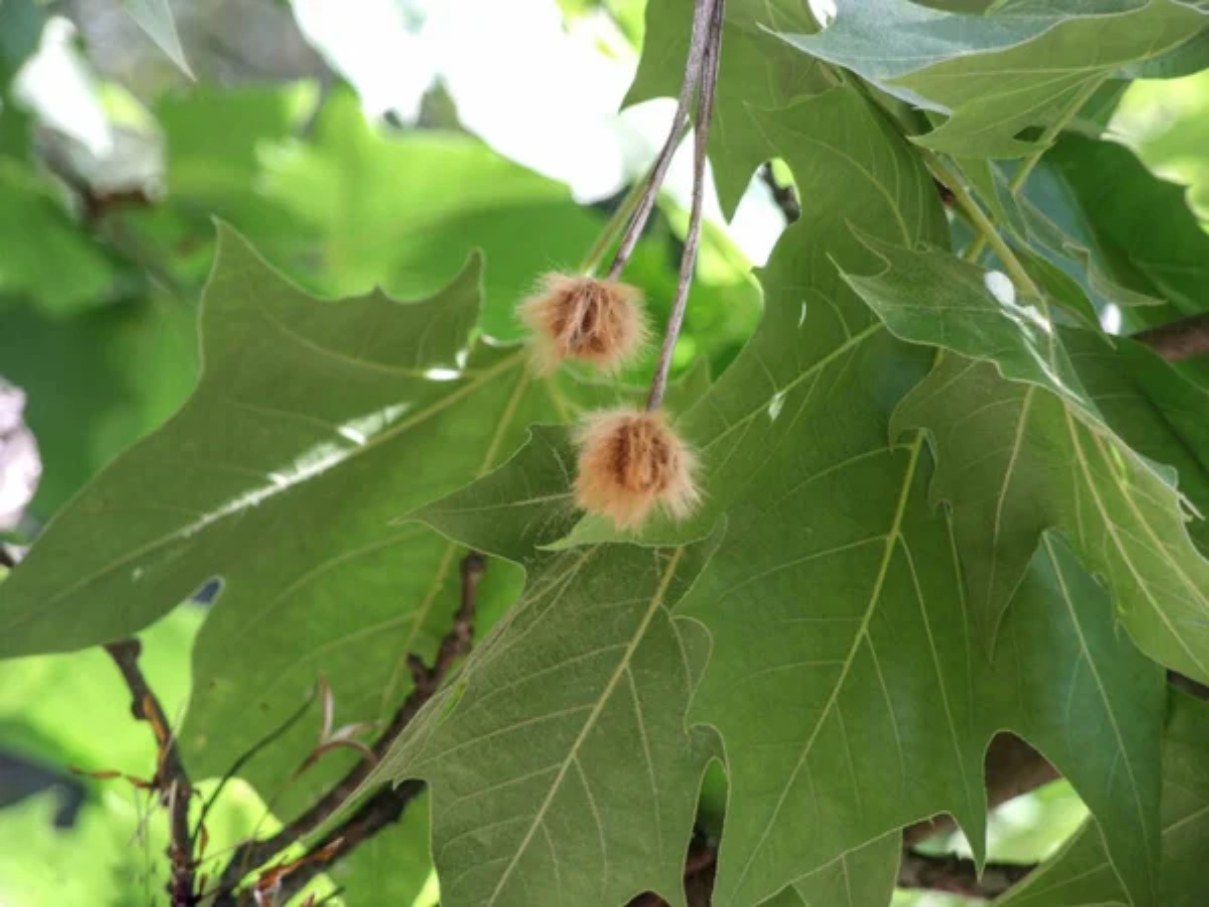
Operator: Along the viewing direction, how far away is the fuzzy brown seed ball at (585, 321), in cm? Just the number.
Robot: 43.7
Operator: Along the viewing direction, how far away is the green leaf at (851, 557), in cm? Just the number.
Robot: 49.7
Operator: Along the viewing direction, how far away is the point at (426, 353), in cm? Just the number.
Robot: 58.2
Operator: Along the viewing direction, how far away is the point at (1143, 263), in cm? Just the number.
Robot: 61.6
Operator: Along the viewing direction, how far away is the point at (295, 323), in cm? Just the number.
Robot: 56.8
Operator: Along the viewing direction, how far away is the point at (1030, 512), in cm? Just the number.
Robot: 49.1
